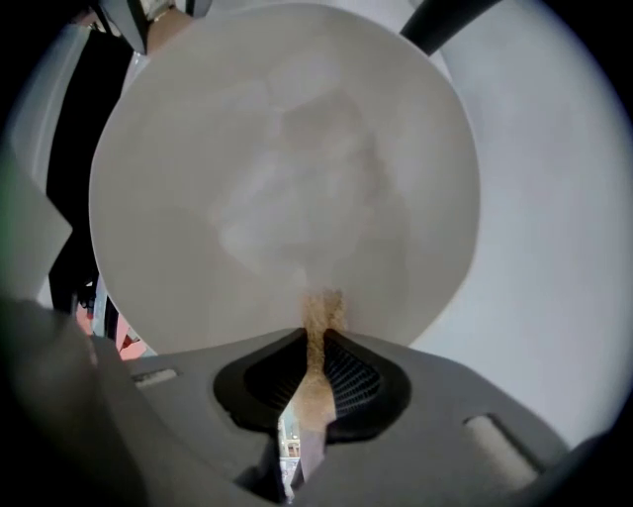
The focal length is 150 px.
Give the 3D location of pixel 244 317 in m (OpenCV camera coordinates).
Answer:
(-0.073, 0.065, 0.136)

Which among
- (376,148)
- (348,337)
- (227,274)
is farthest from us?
(227,274)

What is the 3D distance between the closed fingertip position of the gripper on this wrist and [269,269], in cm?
6.2

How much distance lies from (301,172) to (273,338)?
0.450ft

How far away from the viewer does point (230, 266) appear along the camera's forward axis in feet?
0.447

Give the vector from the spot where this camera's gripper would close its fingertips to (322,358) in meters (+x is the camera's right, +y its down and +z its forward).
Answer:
(0.011, 0.027, -0.007)

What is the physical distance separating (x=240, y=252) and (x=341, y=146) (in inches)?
5.38

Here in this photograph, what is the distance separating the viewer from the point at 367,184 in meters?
0.121

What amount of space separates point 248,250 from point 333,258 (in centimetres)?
8.1

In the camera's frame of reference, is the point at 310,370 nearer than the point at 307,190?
Yes

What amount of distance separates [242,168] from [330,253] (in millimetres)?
113

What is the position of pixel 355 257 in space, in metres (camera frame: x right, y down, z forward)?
(0.034, 0.004, 0.130)

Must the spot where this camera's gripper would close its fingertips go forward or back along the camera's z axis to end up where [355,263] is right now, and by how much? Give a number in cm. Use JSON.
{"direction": "forward", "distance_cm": 2.4}

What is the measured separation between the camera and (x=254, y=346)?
0.070 metres

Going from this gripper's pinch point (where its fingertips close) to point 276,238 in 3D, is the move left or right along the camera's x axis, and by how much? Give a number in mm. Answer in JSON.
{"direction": "left", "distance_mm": 31}

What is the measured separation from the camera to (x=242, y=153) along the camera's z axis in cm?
11.5

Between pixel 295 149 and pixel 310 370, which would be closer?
pixel 310 370

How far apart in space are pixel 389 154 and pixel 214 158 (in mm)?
166

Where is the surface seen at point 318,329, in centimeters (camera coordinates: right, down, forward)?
(0.1, 5.9, 10.8)

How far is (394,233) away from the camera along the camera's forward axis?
0.123 m

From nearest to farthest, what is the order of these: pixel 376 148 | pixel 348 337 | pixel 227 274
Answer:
pixel 348 337 → pixel 376 148 → pixel 227 274

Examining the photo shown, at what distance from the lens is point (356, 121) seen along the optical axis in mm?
111

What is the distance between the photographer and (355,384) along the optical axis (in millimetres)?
65

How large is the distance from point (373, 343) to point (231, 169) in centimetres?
17.9

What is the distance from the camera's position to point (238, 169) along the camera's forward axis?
11.8 centimetres

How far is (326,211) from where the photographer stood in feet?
0.429

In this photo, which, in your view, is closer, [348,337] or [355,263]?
[348,337]
